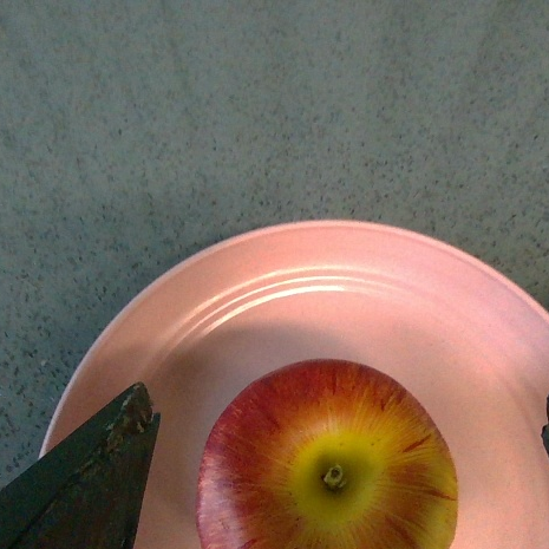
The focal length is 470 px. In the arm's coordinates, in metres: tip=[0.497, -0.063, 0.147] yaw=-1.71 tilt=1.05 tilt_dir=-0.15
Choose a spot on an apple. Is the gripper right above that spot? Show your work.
Apple: at (328, 471)
Where the gripper would land: (328, 420)
Offset right in the picture ≈ 0.000 m
Offset up in the picture ≈ -0.013 m
Picture right, in the arm's axes = (cos(yaw), sin(yaw)) = (cos(-1.71), sin(-1.71)) = (-0.139, -0.990)
Picture up, in the arm's axes = (-sin(yaw), cos(yaw)) = (0.990, -0.139)
Move = offset right × picture right + offset up × picture up = 0.000 × (-0.139, -0.990) + (-0.013) × (0.990, -0.139) = (-0.013, 0.002) m
Goal = tip + move = (0.497, -0.063) + (-0.013, 0.002) = (0.484, -0.061) m
Distance to move = √((-0.013)² + 0.002²) = 0.013 m
Lined up (within 0.02 m)? 0.013 < 0.02, so yes
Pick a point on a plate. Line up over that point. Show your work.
Plate: at (324, 295)
Where the gripper would land: (328, 420)
Offset right in the picture ≈ 0.005 m
Offset up in the picture ≈ 0.068 m
Picture right, in the arm's axes = (cos(yaw), sin(yaw)) = (cos(-1.71), sin(-1.71)) = (-0.139, -0.990)
Picture up, in the arm's axes = (-sin(yaw), cos(yaw)) = (0.990, -0.139)
Move = offset right × picture right + offset up × picture up = 0.005 × (-0.139, -0.990) + 0.068 × (0.990, -0.139) = (0.067, -0.014) m
Goal = tip + move = (0.497, -0.063) + (0.067, -0.014) = (0.564, -0.077) m
Distance to move = √(0.067² + (-0.014)²) = 0.068 m
Lined up before moving (within 0.02 m)? 0.068 ≥ 0.02, so no
